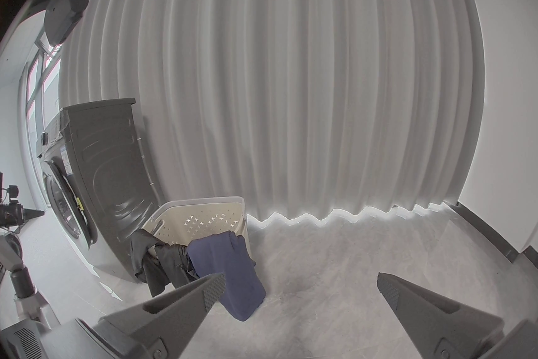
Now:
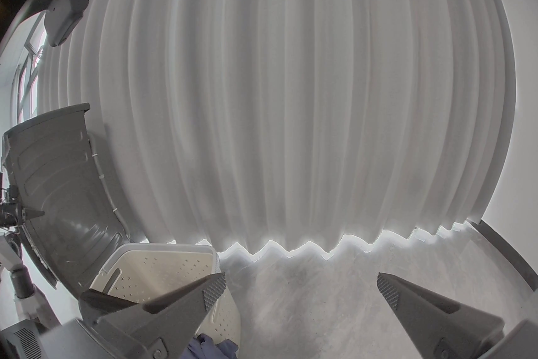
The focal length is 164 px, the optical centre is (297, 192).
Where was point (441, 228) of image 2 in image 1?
[417, 206]
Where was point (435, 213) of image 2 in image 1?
[410, 193]
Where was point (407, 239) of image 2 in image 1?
[386, 213]
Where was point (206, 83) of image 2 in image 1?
[232, 91]
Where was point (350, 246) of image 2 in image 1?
[339, 217]
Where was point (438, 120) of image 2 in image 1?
[402, 116]
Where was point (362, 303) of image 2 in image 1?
[347, 254]
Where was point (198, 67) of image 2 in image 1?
[227, 79]
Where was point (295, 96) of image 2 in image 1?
[294, 102]
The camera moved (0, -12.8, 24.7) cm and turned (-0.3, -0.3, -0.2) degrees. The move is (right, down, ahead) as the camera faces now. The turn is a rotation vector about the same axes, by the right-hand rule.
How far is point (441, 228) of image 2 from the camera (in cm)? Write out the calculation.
In image 1: (417, 206)
Lens distortion: too large to triangulate
Depth by eye ≈ 86.4 cm
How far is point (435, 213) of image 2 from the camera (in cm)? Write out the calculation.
In image 1: (410, 193)
Lens distortion: too large to triangulate
Depth by eye ≈ 77.8 cm
